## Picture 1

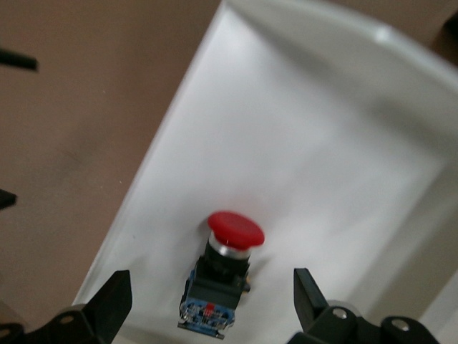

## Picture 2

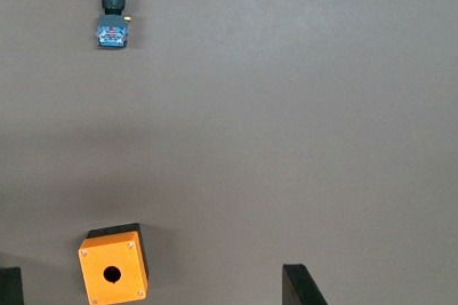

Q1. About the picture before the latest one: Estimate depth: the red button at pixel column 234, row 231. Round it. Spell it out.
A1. eighteen centimetres

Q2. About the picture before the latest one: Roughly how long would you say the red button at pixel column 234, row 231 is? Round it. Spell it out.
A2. four centimetres

